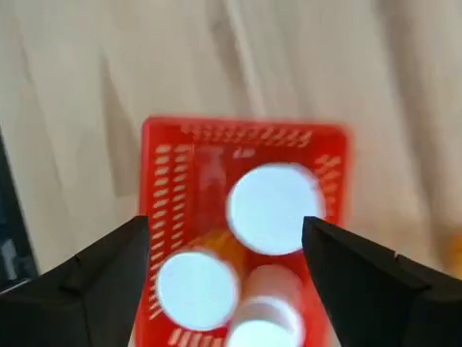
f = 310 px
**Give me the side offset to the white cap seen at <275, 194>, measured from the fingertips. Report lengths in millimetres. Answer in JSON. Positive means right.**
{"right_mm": 26}

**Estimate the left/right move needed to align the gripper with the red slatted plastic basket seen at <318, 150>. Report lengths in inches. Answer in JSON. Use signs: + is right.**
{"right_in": 2.3}

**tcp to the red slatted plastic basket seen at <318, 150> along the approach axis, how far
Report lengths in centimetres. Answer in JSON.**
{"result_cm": 8.1}

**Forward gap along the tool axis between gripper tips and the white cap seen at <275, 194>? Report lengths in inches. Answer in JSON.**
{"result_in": 1.7}

